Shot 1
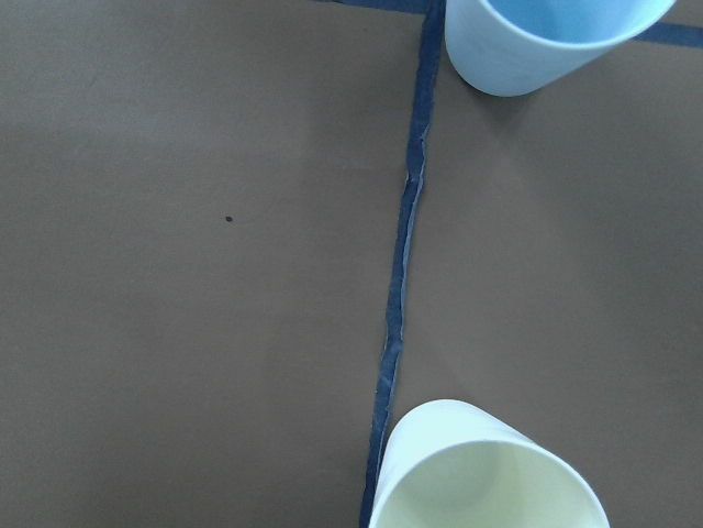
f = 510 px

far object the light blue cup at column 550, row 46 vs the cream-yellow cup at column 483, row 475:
The cream-yellow cup.
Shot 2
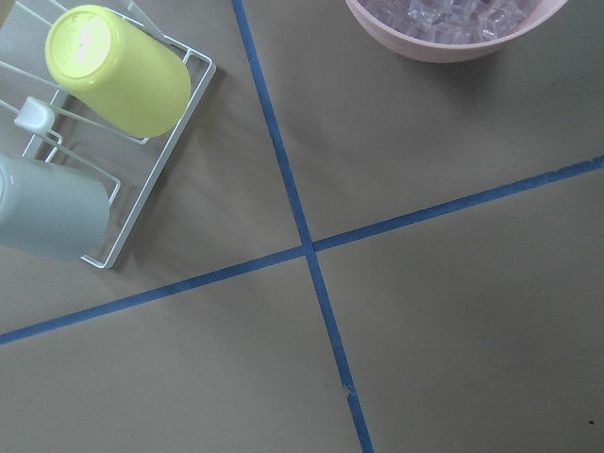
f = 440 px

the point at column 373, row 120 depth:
41.0 cm.
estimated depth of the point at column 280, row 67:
42.1 cm.
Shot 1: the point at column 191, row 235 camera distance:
24.2 cm.
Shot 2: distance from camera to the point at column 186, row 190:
42.4 cm.
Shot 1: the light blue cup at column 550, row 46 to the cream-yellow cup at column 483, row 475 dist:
18.4 cm.
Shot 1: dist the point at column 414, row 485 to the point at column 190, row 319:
13.1 cm.
